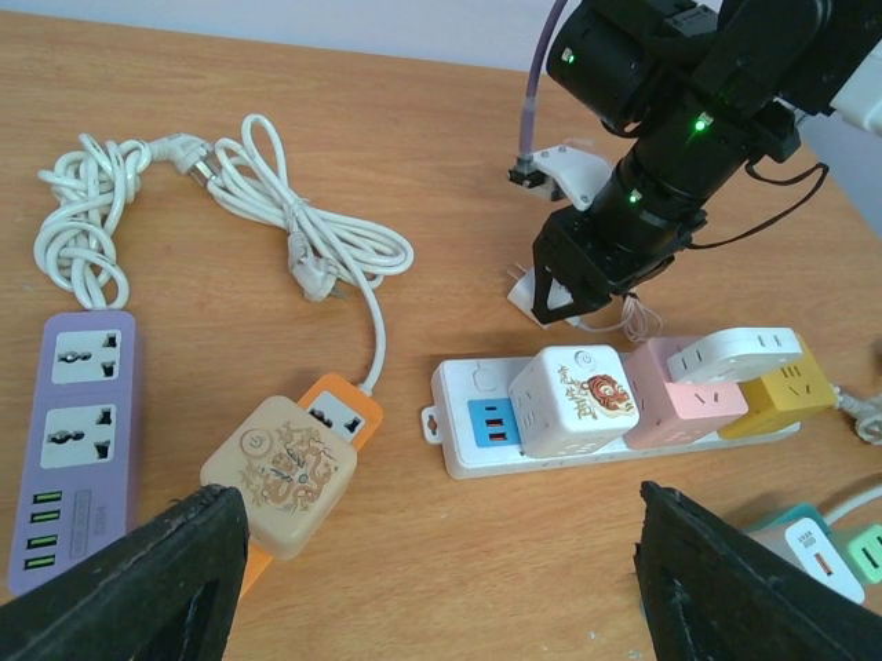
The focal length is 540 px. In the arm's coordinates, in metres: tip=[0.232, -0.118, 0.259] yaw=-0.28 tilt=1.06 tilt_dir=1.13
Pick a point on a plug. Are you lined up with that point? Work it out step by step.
Plug: pixel (791, 393)
Where the gripper would land if lowered straight down: (313, 626)
Gap right in the picture ≈ 0.298 m
Gap up in the picture ≈ 0.146 m
Picture right, in the arm's axes = (cos(yaw), sin(yaw)) = (cos(-0.28), sin(-0.28)) = (0.961, -0.276)
Picture up, in the arm's axes = (-sin(yaw), cos(yaw)) = (0.276, 0.961)
Move = gap right × picture right + gap up × picture up = 0.298 × (0.961, -0.276) + 0.146 × (0.276, 0.961) = (0.327, 0.058) m
Target = tip + move = (0.232, -0.118) + (0.327, 0.058) = (0.559, -0.060) m
Length of the move = √(0.327² + 0.058²) = 0.332 m
Lined up (within 0.02 m)? 0.332 ≥ 0.02, so no
